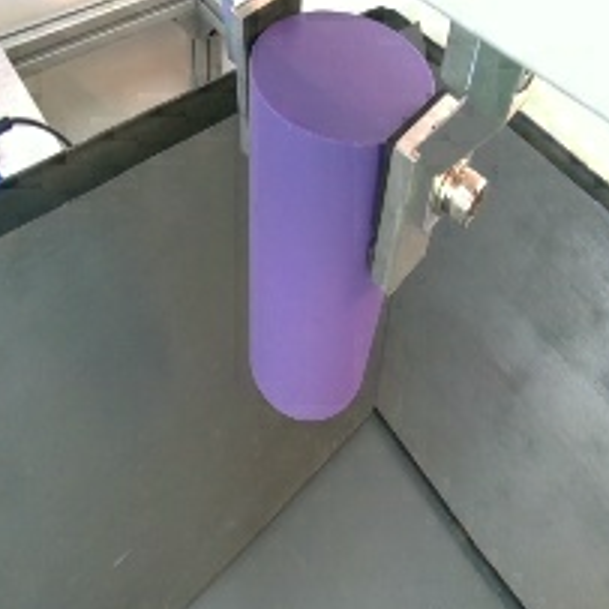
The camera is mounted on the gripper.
> Tell me the distance from the viewpoint to the spot at <190, 82>. Use a full sentence.
The camera is separated from the spot at <190, 82> by 35.2in.
> Work out how far the spot at <457, 226> is from the spot at <259, 298>. Use a full sentence.
A straight line from the spot at <457, 226> to the spot at <259, 298> would be 10.3in long.
> Find the depth of the spot at <280, 58>. Use a full sentence.
From the viewpoint of this photo, the spot at <280, 58> is 4.9in away.
